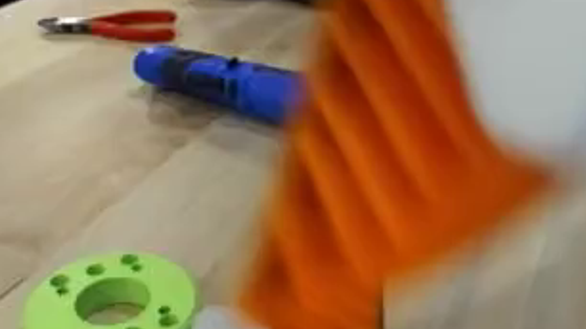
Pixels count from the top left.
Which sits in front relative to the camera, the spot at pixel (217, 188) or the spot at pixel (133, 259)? the spot at pixel (133, 259)
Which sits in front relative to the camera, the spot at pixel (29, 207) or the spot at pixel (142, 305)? the spot at pixel (142, 305)
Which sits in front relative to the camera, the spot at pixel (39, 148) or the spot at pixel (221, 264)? the spot at pixel (221, 264)
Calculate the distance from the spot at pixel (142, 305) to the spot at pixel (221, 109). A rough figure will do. 0.25 m
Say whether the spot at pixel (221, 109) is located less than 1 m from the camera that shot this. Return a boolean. true
